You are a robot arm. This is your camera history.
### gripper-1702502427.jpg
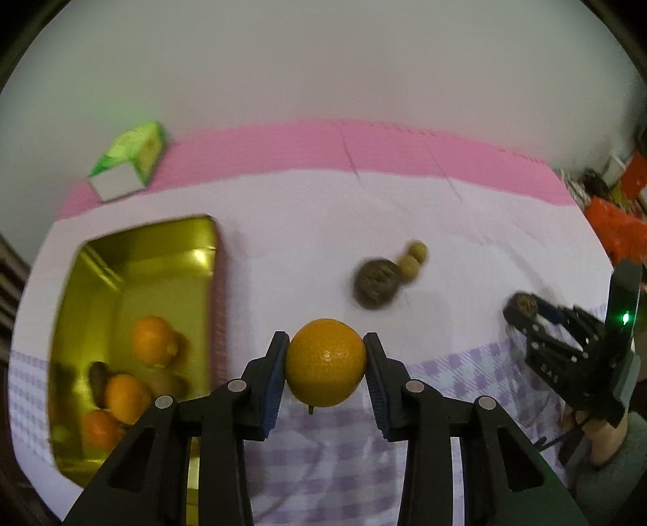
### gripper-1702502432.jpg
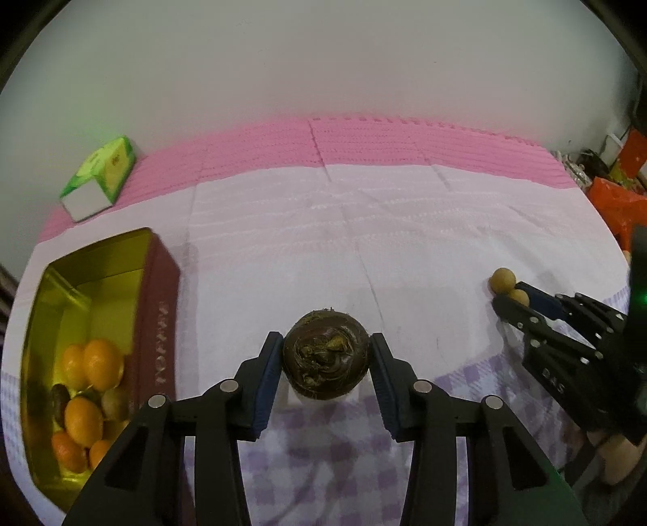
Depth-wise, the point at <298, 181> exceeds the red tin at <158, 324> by 11.7 centimetres.
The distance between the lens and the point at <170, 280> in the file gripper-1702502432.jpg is 16.8 centimetres.
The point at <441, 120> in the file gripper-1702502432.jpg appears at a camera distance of 36.7 centimetres.
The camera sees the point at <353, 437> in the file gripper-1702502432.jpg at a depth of 12.8 centimetres.
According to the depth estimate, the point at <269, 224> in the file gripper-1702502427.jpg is 24.9 centimetres from the camera.
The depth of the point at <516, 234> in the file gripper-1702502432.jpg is 22.5 centimetres.
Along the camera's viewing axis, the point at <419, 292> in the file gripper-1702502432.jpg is 18.5 centimetres out.
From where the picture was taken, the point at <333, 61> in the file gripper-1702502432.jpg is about 27.1 centimetres away.
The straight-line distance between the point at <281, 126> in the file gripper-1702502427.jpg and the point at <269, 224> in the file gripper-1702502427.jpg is 23.1 centimetres.
